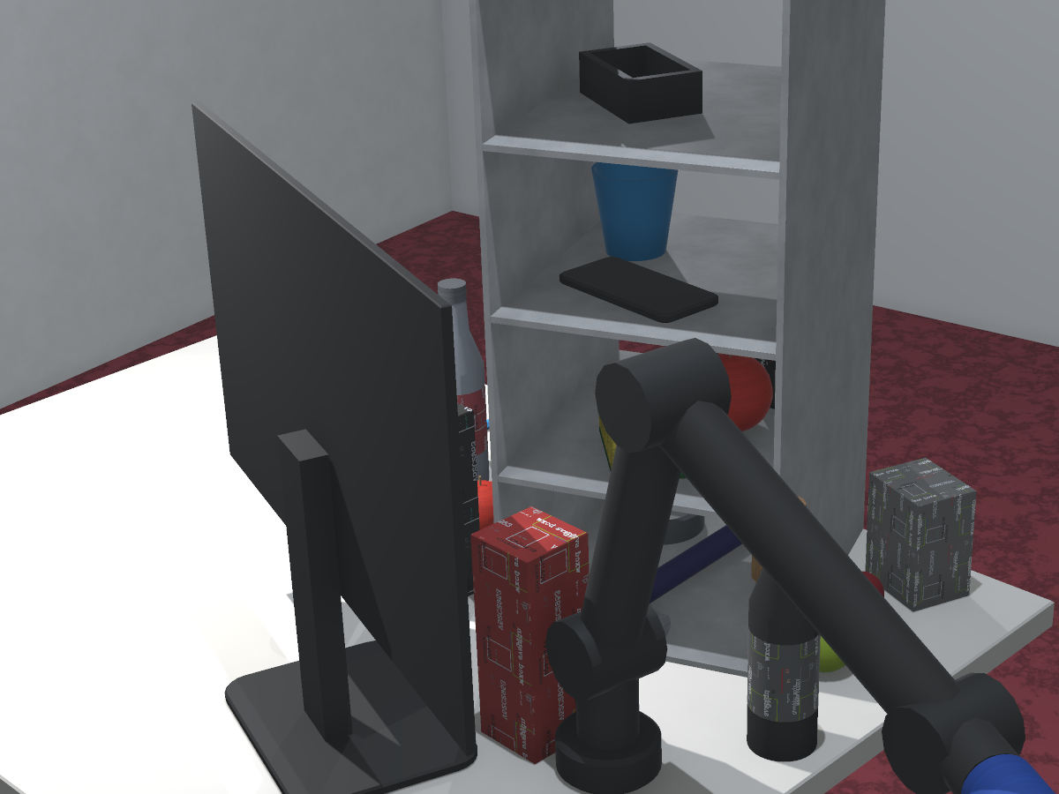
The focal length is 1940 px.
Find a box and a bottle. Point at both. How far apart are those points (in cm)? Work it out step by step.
Box: pixel (516, 621), depth ≈ 159.9 cm
Bottle: pixel (781, 676), depth ≈ 160.2 cm
Offset across the image ≈ 22.4 cm
Depth offset = 160.2 - 159.9 = 0.3 cm
Total distance = √(offset across the image² + depth offset²) = √(22.4² + 0.3²) = 22.4 cm
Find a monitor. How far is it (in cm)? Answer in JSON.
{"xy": [347, 479], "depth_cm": 153.9}
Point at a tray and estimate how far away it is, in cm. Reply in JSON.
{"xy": [641, 93], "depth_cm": 168.0}
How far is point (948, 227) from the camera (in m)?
4.743
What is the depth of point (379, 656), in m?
1.792
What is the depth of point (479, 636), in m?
1.647
